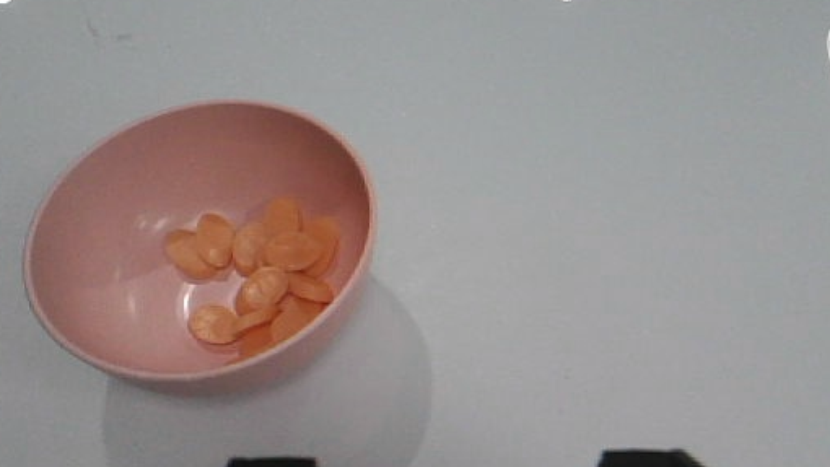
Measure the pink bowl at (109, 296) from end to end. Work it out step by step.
Physical size ≈ 13.6 cm
Opposite edges: (25, 248), (370, 248)
Apparent size = 370 - 25 = 345 px
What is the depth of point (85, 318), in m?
0.331
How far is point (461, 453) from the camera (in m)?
0.316
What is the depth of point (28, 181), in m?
0.402
